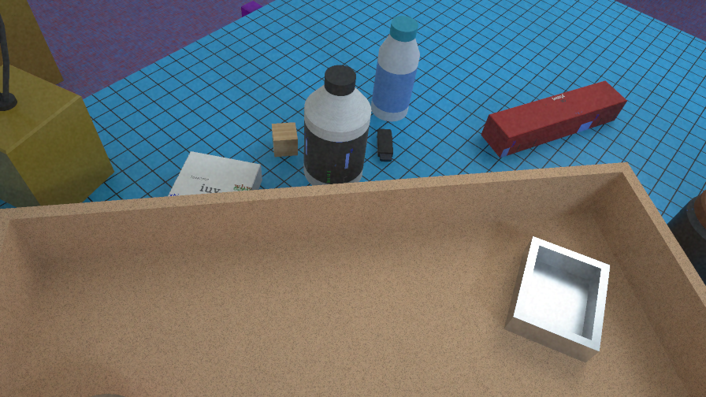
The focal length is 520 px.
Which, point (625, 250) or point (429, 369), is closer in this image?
point (429, 369)

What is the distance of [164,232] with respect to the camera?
48.6cm

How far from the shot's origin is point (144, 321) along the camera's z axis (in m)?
0.47

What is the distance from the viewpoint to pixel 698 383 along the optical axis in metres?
0.45

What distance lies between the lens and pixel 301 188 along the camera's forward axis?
482 mm

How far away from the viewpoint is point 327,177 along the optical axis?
0.56 meters

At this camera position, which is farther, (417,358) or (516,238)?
(516,238)

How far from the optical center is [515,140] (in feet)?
2.01

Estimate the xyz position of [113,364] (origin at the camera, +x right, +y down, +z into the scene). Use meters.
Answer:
(-0.204, 0.142, 0.441)

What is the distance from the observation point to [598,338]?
1.515 ft

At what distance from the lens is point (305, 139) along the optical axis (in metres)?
0.54

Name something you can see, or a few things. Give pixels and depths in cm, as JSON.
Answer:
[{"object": "plug", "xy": [384, 145], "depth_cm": 61.6}, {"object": "box", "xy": [551, 118], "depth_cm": 62.8}, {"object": "bottle", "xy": [395, 70], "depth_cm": 59.1}, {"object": "tray", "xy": [559, 299], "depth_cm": 51.1}]

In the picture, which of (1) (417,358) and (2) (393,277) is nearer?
(1) (417,358)

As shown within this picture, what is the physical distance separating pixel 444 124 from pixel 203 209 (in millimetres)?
333

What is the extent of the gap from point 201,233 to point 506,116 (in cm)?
37.8

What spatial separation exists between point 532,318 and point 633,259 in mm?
141

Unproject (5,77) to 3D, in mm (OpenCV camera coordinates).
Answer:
(-298, -104, 442)

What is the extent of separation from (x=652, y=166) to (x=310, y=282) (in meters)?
0.45
